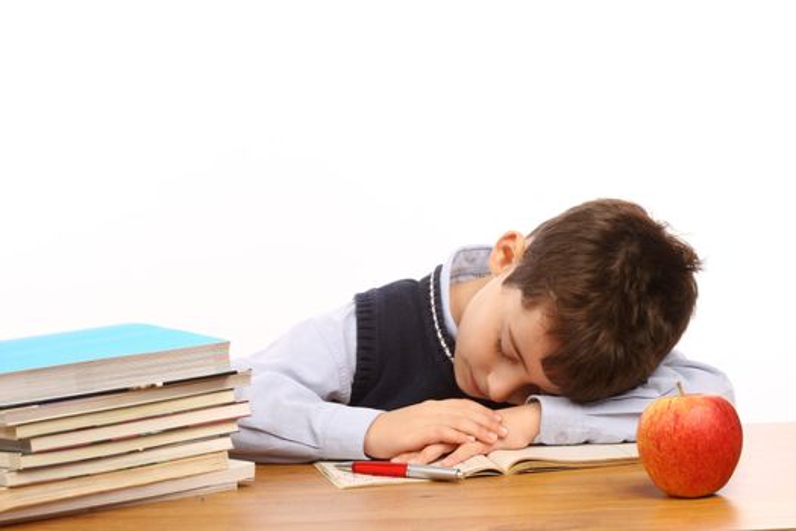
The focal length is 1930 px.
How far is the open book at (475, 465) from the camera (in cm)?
160.9
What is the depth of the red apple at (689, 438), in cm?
147.4
